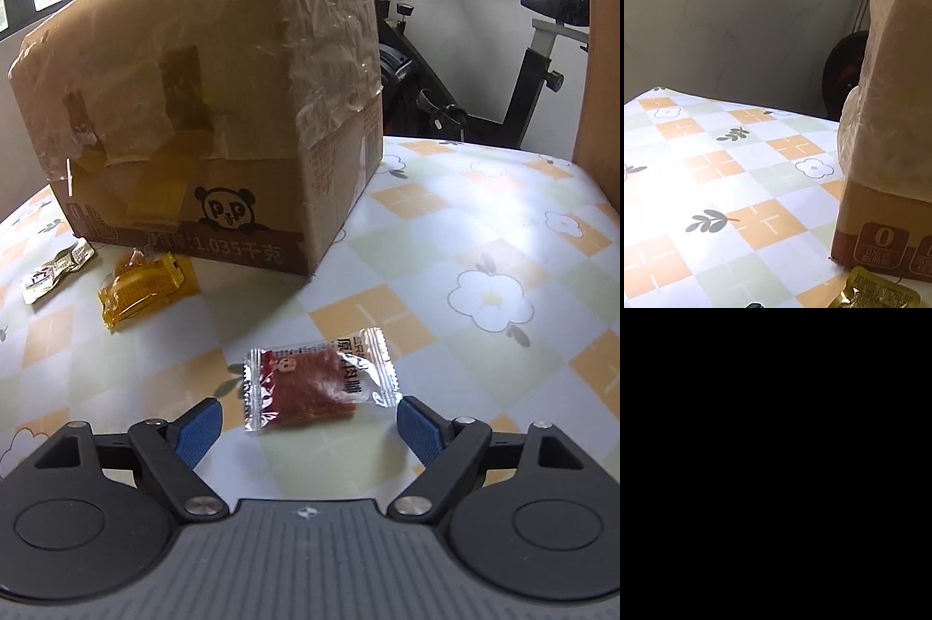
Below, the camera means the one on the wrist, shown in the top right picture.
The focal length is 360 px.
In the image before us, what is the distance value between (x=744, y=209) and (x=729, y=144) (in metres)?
0.127

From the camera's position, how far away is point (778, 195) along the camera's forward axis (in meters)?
0.359

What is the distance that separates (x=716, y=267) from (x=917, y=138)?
0.177 meters

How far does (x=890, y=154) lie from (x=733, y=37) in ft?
3.681

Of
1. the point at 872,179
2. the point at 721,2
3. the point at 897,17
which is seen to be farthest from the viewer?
the point at 721,2

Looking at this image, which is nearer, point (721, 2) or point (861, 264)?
point (861, 264)

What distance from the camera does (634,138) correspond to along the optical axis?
443mm

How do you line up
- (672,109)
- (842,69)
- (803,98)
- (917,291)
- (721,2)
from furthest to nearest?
(803,98) → (842,69) → (721,2) → (672,109) → (917,291)

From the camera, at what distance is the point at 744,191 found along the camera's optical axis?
36.1cm

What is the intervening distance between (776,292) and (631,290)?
11.4cm

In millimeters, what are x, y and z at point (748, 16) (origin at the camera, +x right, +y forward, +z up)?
(-124, 1230, 493)

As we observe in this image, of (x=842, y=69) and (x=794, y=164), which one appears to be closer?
(x=794, y=164)

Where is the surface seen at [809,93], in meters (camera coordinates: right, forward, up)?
(0.131, 1.586, 0.271)

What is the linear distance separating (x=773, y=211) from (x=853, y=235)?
3.91 inches

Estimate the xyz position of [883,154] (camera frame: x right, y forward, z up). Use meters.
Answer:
(0.066, 0.219, 0.001)

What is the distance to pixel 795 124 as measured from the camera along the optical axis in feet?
1.674

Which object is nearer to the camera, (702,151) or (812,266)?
(812,266)

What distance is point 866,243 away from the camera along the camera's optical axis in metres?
0.257

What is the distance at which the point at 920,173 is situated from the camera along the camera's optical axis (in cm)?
21.7

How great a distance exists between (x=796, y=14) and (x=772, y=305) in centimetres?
129.6

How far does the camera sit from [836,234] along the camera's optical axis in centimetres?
26.4

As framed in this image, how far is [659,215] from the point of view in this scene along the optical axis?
0.319 metres

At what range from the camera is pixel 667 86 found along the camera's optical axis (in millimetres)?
1151
